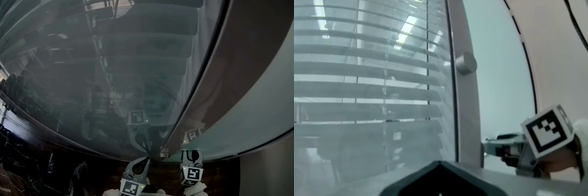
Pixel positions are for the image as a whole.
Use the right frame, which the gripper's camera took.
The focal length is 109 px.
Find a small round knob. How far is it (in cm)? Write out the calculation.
Location: (465, 63)
Endpoints: (462, 53), (469, 74)
Span in pixels = sqrt((469 - 462)^2 + (74 - 53)^2) = 22 px
Actual span ≈ 2.7 cm
Depth = focal length * actual span / span in pixels = 109 * 2.7 / 22 = 13.4 cm
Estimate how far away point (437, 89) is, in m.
0.126
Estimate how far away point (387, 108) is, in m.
0.096
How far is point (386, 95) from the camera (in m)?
0.097
